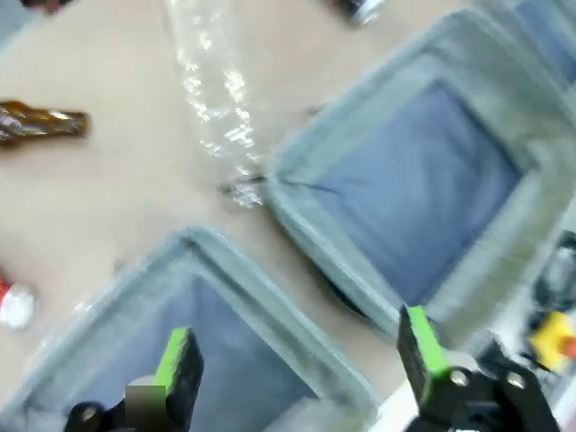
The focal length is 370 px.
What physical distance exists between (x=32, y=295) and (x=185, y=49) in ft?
0.97

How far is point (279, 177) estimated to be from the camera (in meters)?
0.27

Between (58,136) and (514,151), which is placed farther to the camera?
(514,151)

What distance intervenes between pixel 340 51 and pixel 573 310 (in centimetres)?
61.9

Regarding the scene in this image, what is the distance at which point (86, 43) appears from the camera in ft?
1.11

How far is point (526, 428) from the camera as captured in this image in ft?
0.21

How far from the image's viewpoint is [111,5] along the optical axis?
0.35 m

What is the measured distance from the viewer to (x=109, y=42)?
342 mm

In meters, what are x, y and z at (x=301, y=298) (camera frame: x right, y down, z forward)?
(0.013, 0.077, 0.338)

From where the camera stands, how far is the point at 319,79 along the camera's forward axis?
0.37m

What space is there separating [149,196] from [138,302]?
99mm

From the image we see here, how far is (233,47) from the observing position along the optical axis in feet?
1.18

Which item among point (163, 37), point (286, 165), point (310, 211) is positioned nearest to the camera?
point (286, 165)

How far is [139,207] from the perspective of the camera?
324mm

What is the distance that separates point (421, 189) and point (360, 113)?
4.00 inches

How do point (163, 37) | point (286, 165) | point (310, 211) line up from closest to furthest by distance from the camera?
1. point (286, 165)
2. point (310, 211)
3. point (163, 37)

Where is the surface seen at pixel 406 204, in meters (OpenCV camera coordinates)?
(0.121, -0.012, 0.362)

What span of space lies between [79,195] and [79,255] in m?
0.06

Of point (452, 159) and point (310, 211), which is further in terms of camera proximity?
point (452, 159)

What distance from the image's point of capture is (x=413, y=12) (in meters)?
0.40

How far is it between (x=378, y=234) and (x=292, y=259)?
88 mm

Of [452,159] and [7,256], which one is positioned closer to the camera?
[7,256]

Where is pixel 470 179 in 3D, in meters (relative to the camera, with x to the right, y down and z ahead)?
(0.207, -0.043, 0.380)
